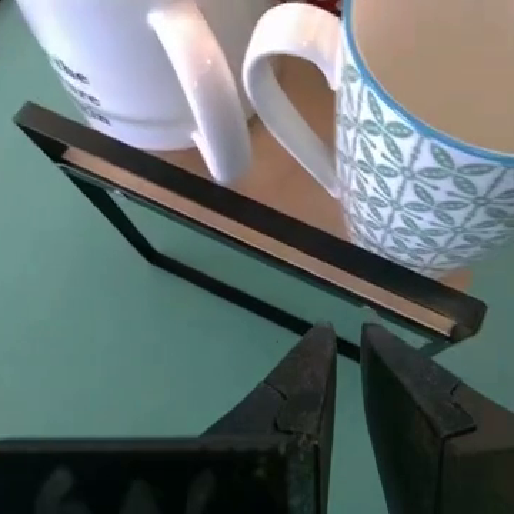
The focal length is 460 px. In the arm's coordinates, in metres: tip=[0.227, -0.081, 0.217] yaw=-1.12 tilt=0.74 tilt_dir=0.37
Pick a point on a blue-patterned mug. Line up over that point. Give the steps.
Blue-patterned mug: pixel (489, 129)
Going straight down, the gripper lands at: (298, 412)
Error right in the picture ≈ 0.054 m
Error up in the picture ≈ 0.077 m
Picture right, in the arm's axes = (cos(yaw), sin(yaw)) = (cos(-1.12), sin(-1.12)) = (0.436, -0.900)
Picture up, in the arm's axes = (-sin(yaw), cos(yaw)) = (0.900, 0.436)
Move = error right * picture right + error up * picture up = 0.054 * (0.436, -0.900) + 0.077 * (0.900, 0.436) = (0.093, -0.015) m
New position = tip + move = (0.227, -0.081) + (0.093, -0.015) = (0.320, -0.096) m
Length of the move = sqrt(0.093^2 + (-0.015)^2) = 0.094 m
Already lined up (within 0.02 m)? 0.094 >= 0.02, so no
